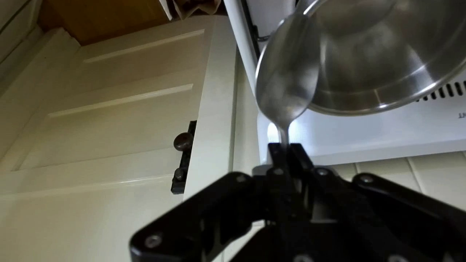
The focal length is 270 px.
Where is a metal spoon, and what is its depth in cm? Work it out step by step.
Location: (287, 73)
Opposite edges: (256, 70), (315, 86)
Span in the image = √((315 − 256)² + (86 − 70)²) = 61 px
True span ≈ 3.9 cm
Distance from the camera = focal length × true span ÷ span in the image = 270 × 3.9 ÷ 61 = 17.3 cm
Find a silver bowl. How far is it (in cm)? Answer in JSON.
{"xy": [392, 40], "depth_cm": 28.2}
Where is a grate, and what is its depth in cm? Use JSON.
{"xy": [452, 90], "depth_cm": 37.6}
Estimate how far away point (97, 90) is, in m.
1.117
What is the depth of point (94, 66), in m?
1.262
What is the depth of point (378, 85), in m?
0.297
